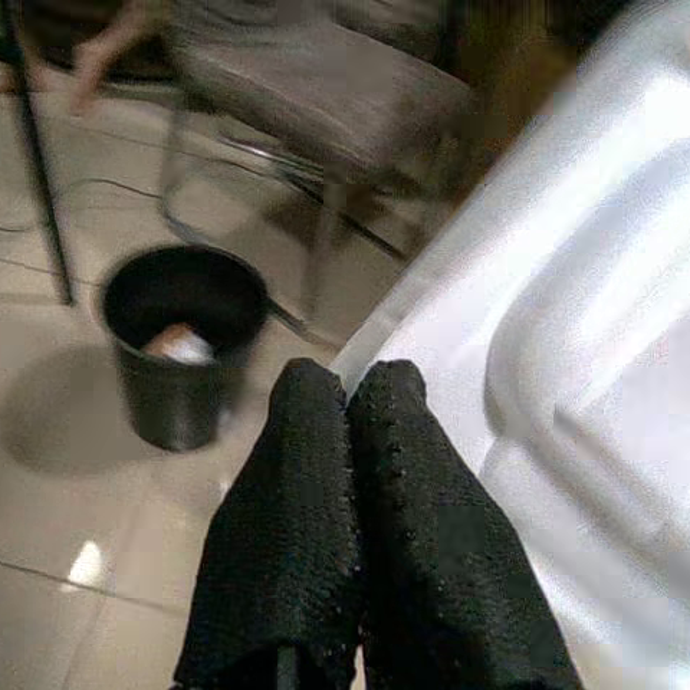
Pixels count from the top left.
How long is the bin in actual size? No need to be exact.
Best guess, 13 inches.
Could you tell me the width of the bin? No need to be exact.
roughly 9 inches
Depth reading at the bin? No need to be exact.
That's 39 inches.
